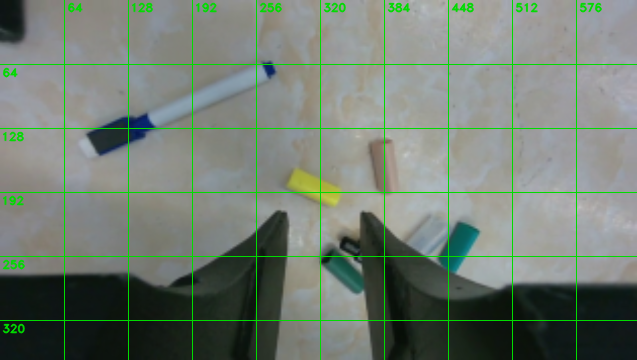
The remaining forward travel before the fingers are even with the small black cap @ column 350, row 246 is 1.4 cm.
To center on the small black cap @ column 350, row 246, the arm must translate right.
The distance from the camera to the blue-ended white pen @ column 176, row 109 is 17.0 cm.
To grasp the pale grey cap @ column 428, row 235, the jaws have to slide right.
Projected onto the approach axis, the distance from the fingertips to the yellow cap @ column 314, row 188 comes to 3.4 cm.
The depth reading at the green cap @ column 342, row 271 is 19.7 cm.
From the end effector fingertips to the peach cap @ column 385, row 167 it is 5.5 cm.
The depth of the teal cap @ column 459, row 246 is 20.0 cm.
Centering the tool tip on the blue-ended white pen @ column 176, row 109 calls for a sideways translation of 7.8 cm to the left.
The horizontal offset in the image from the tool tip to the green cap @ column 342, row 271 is 1.2 cm to the right.
